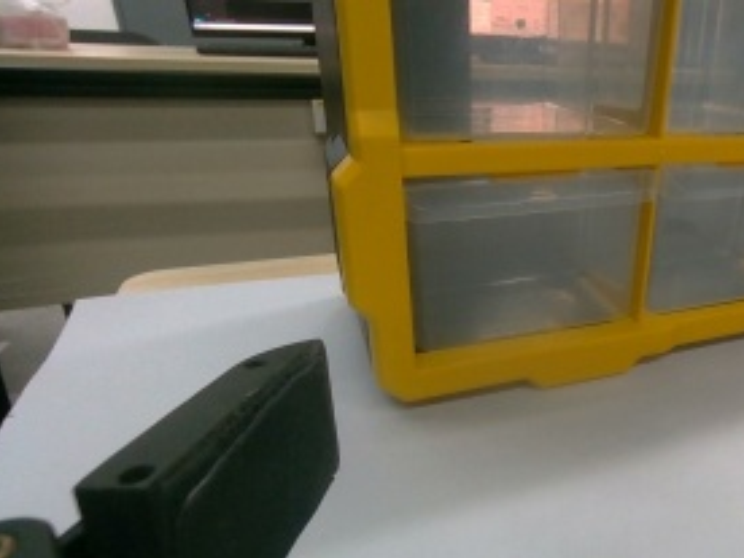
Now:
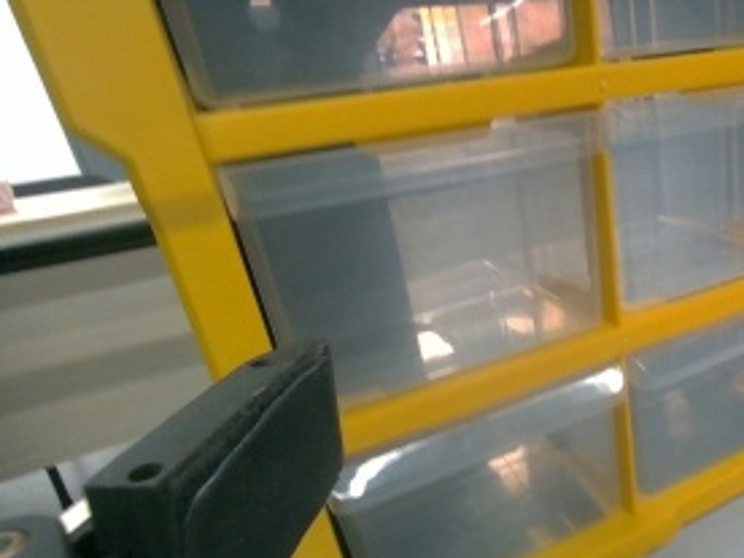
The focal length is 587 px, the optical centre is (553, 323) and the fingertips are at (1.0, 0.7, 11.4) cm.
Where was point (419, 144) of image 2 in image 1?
out of view
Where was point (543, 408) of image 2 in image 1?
[585, 186]
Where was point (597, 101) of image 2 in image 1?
out of view
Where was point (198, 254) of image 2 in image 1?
out of view
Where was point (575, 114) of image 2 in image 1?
out of view
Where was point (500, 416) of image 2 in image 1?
[548, 180]
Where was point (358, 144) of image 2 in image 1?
out of view
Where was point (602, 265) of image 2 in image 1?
[656, 88]
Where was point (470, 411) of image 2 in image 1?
[524, 171]
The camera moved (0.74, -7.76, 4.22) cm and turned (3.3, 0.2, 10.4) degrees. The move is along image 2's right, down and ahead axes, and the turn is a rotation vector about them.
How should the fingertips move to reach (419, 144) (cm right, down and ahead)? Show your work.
Same point in image 1: out of view, so can't triangulate
Estimated depth ≈ 17.2 cm
Right of the camera = (x − centre x) × depth ÷ focal length = (419 − 553) × 17.2 ÷ 587 = -3.9 cm
Down from the camera = (y − centre y) × depth ÷ focal length = (144 − 323) × 17.2 ÷ 587 = -5.2 cm
Offset = (right, down, depth) − fingertips = (-3.9, -5.2, 17.2) − (1.0, 0.7, 11.4) = (-4.9, -5.9, 5.8) cm
Between the fingers? no
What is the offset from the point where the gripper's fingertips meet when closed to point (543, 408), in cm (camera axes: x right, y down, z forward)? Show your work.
Same point in image 1: (585, 186)
Lens distortion: small
With the camera's turn undone = (585, 186) rotated by (-3.3, -0.2, -10.4) degrees = (561, 218)
Shift in y = 218 − 408 = -190 px
Pixels from centre = 218 − 323 = -105 px
Depth = (focal length × move down − pixels from centre × move ahead) ÷ shift = (587 × (-7.76) − (-105) × 4.22) ÷ (-190) = (-4555.12 − (-443.1)) ÷ (-190) = -4112.02 ÷ (-190) = 21.6 cm
Right of the camera = (x − centre x) × depth ÷ focal length = (543 − 553) × 21.6 ÷ 587 = -0.4 cm
Down from the camera = (y − centre y) × depth ÷ focal length = (408 − 323) × 21.6 ÷ 587 = 3.1 cm
Offset = (right, down, depth) − fingertips = (-0.4, 3.1, 21.6) − (1.0, 0.7, 11.4) = (-1.4, 2.4, 10.2) cm
Between the fingers? no
